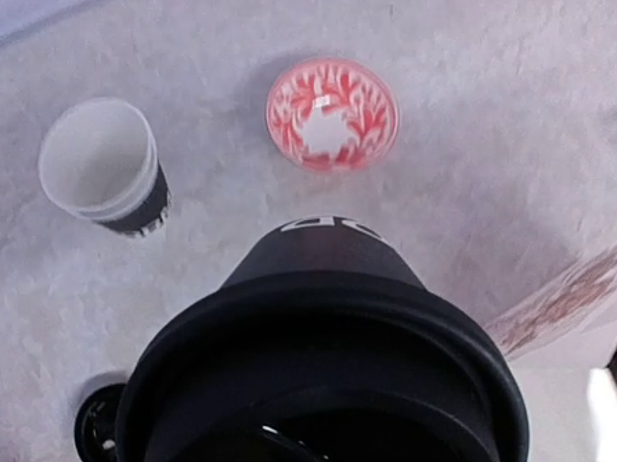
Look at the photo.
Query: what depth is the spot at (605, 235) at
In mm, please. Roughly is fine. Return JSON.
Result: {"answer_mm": 459}
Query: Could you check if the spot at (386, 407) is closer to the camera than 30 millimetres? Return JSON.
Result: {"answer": false}
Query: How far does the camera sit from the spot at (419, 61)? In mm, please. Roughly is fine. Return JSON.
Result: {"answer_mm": 501}
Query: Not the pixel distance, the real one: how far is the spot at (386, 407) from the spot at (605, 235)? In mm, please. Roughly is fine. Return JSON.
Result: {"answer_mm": 492}
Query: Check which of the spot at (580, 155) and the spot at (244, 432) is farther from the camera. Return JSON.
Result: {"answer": "spot at (580, 155)"}
